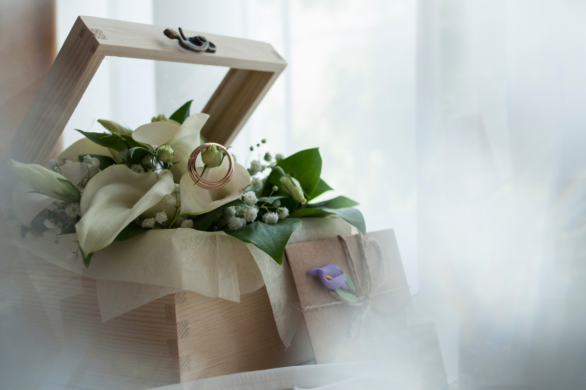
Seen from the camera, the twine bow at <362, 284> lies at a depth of 12.1 in.
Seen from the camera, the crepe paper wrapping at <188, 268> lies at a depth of 9.6 in.
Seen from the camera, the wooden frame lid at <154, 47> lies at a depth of 11.0 in.
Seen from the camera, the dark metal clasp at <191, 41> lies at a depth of 11.7 in.
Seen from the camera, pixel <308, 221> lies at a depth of 12.5 in.
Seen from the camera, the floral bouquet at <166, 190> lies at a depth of 9.8 in.
